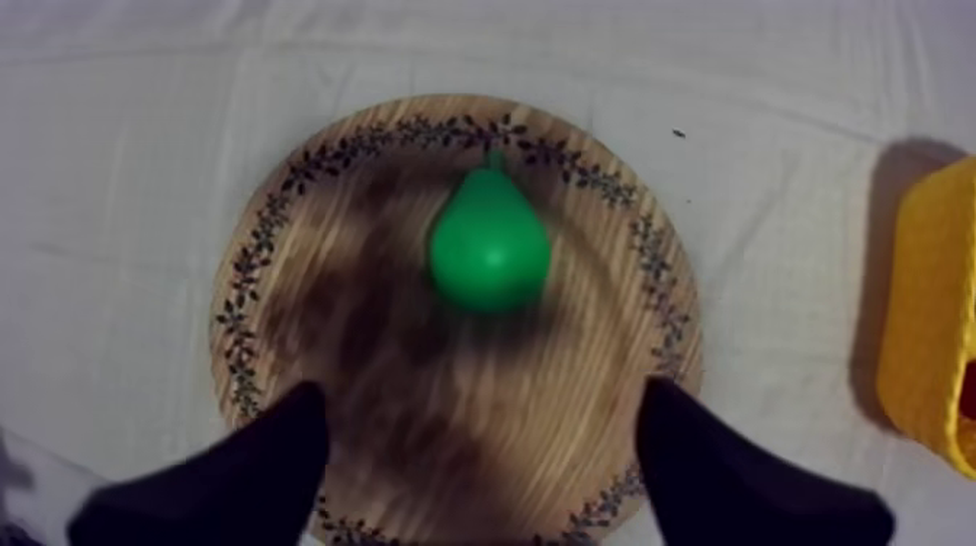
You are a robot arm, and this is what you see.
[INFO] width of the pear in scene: 6cm
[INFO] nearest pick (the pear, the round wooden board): the pear
